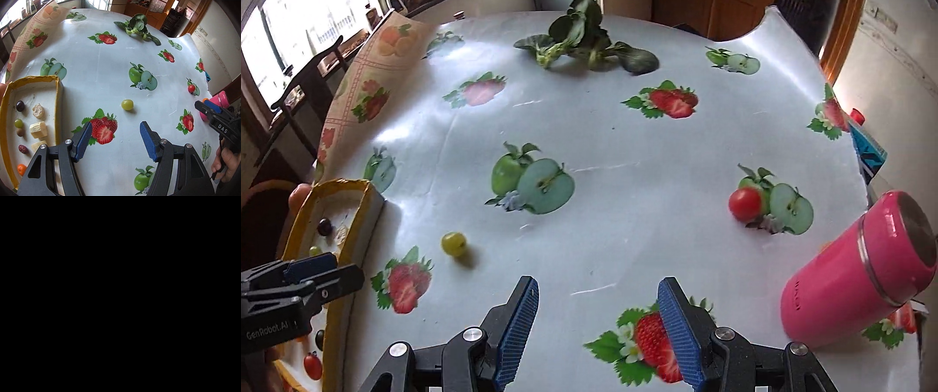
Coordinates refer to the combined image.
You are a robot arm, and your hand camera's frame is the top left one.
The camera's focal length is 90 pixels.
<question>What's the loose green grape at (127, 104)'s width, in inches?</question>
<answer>The width of the loose green grape at (127, 104) is 1.1 in.</answer>
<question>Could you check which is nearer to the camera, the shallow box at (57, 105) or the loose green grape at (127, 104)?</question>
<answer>Between the shallow box at (57, 105) and the loose green grape at (127, 104), the lens is nearest to the shallow box.</answer>
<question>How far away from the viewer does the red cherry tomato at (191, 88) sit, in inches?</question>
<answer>The z-distance from the camera to the red cherry tomato at (191, 88) is 10.0 in.</answer>
